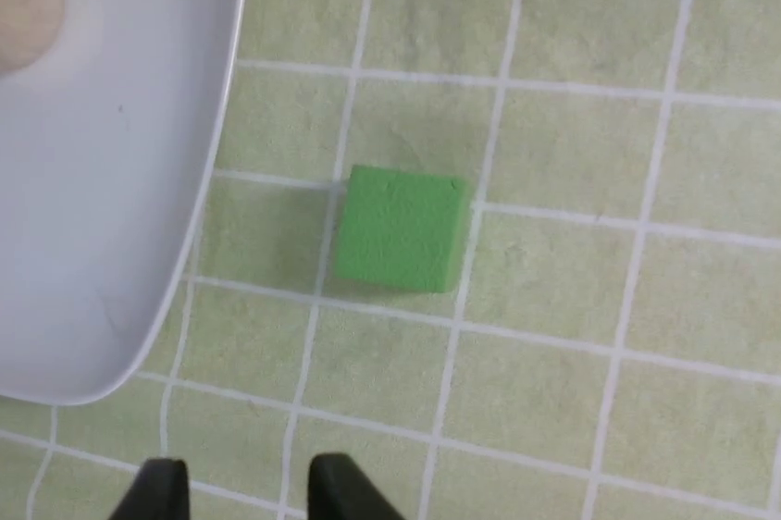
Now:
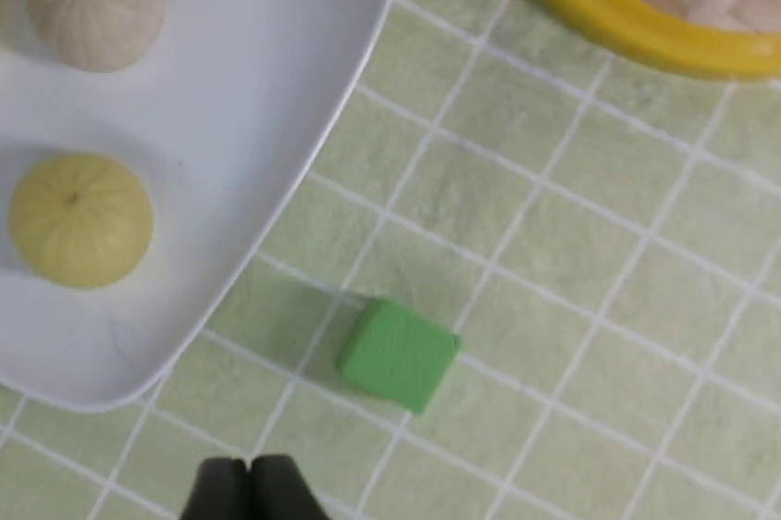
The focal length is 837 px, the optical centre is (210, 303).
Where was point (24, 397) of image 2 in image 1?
[52, 407]
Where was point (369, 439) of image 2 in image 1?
[424, 344]
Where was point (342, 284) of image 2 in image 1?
[334, 173]
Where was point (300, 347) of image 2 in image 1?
[311, 262]
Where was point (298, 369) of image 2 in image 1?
[317, 289]
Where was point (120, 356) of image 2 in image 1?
[119, 335]
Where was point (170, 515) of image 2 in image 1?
[229, 493]
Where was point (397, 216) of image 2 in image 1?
[369, 70]
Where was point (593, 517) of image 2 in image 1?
[755, 357]
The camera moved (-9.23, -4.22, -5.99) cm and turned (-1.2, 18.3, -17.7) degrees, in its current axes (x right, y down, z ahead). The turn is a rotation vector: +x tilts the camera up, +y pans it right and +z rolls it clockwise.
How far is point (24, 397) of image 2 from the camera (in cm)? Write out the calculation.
In image 1: (52, 407)
Lens distortion: small
Without the rotation = (52, 407) rotated by (1.2, -18.3, 17.7) degrees = (-275, 297)
Parallax in x = -275 - 24 = -299 px
Pixels from centre = -275 - 210 = -485 px
Depth = (focal length * move right - pixels from centre * move ahead) / parallax = (837 * (-9.23) - (-485) * (-5.99)) / (-299) = (-7725.51 - 2905.15) / (-299) = -10630.66 / (-299) = 35.6 cm
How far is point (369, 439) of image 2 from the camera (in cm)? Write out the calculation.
In image 1: (424, 344)
Lens distortion: small
Without the rotation = (424, 344) rotated by (1.2, -18.3, 17.7) degrees = (137, 347)
Parallax in x = 137 - 369 = -232 px
Pixels from centre = 137 - 210 = -73 px
Depth = (focal length * move right - pixels from centre * move ahead) / parallax = (837 * (-9.23) - (-73) * (-5.99)) / (-232) = (-7725.51 - 437.27) / (-232) = -8162.78 / (-232) = 35.2 cm
